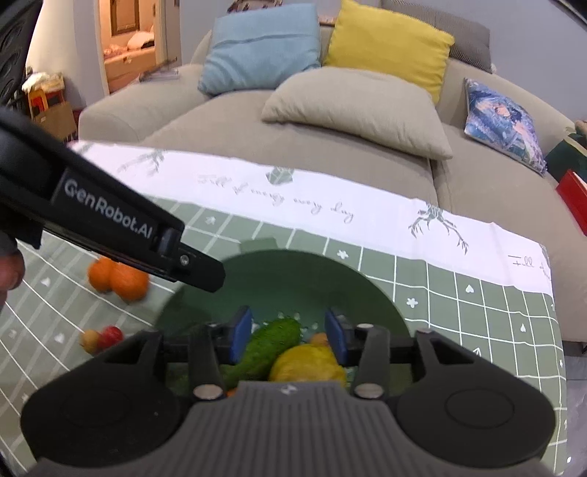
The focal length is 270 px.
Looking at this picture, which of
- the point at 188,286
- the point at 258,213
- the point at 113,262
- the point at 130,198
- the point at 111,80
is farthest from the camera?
the point at 111,80

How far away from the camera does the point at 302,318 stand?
0.877 feet

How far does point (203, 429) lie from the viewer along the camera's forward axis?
0.04 metres

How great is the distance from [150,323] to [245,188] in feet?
0.85

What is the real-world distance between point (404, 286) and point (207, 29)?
1.49m

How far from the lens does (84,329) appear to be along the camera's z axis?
0.24m

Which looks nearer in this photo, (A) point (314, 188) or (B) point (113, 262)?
(B) point (113, 262)

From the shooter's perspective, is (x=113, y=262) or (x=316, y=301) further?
(x=113, y=262)

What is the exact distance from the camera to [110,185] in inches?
2.45

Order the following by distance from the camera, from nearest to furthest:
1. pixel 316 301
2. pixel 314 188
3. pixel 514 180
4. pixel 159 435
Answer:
pixel 159 435 → pixel 316 301 → pixel 314 188 → pixel 514 180

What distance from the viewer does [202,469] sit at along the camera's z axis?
0.03m

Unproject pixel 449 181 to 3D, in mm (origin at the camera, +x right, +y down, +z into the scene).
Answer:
(345, -142, 511)

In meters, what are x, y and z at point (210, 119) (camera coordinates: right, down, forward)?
(-0.206, -0.337, 0.647)

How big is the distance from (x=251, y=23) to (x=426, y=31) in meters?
0.64

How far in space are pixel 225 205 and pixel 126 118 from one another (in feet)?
1.66

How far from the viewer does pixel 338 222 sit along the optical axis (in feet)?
1.27

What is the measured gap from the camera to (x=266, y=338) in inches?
8.54

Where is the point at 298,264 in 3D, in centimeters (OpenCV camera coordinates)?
(0.8, 1.5, 23.9)

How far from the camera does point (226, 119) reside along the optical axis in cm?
63.6

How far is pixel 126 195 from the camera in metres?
0.07

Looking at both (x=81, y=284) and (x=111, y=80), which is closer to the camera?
(x=81, y=284)

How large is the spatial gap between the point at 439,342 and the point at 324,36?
43.37 inches

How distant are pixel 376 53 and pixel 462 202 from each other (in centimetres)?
62.9
